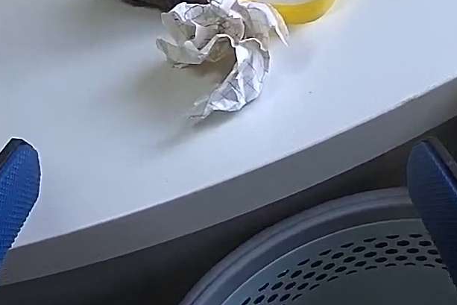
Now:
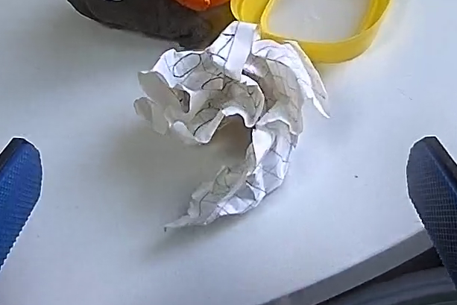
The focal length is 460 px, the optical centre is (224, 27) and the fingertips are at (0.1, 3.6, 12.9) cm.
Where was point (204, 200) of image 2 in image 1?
[202, 105]
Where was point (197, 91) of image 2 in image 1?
[201, 26]
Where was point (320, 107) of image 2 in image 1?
[285, 41]
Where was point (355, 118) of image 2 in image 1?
[312, 55]
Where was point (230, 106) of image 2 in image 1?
[222, 33]
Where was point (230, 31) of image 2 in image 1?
out of view
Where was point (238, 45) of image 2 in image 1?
out of view
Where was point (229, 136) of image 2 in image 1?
[221, 68]
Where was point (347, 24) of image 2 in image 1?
out of view
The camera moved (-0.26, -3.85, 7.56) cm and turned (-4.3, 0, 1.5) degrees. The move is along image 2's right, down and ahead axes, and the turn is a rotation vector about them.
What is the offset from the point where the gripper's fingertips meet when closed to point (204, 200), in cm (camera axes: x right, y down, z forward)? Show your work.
Match in image 1: (202, 105)
Lens distortion: small
With the camera's turn undone = (202, 105) rotated by (4.3, 0, -1.5) degrees = (204, 70)
Shift in y = 70 − 200 = -130 px
Pixels from centre = 70 − 27 = 43 px
Depth = (focal length × move down − pixels from centre × move ahead) ÷ shift = (460 × (-3.85) − 43 × 7.56) ÷ (-130) = (-1771 − 325.08) ÷ (-130) = -2096.08 ÷ (-130) = 16.1 cm
Right of the camera ≈ -0.7 cm
Down from the camera ≈ 6.4 cm
From the fingertips = (right, down, depth) − fingertips = (-0.7, 6.4, 16.1) − (0.1, 3.6, 12.9) = (-0.8, 2.8, 3.2) cm
Would the fingertips close on that exact spot? no
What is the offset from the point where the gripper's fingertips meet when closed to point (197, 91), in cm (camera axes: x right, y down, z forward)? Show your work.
Match in image 1: (201, 26)
Lens distortion: small
With the camera's turn undone = (201, 26) rotated by (4.3, 0, -1.5) degrees = (200, -8)
Shift in y = -8 − 91 = -99 px
Pixels from centre = -8 − 27 = -35 px
Depth = (focal length × move down − pixels from centre × move ahead) ÷ shift = (460 × (-3.85) − (-35) × 7.56) ÷ (-99) = (-1771 − (-264.6)) ÷ (-99) = -1506.4 ÷ (-99) = 15.2 cm
Right of the camera = (x − centre x) × depth ÷ focal length = (197 − 224) × 15.2 ÷ 460 = -0.9 cm
Down from the camera = (y − centre y) × depth ÷ focal length = (91 − 27) × 15.2 ÷ 460 = 2.1 cm
From the fingertips = (right, down, depth) − fingertips = (-0.9, 2.1, 15.2) − (0.1, 3.6, 12.9) = (-1.0, -1.5, 2.3) cm
Would the fingertips close on that exact spot? no
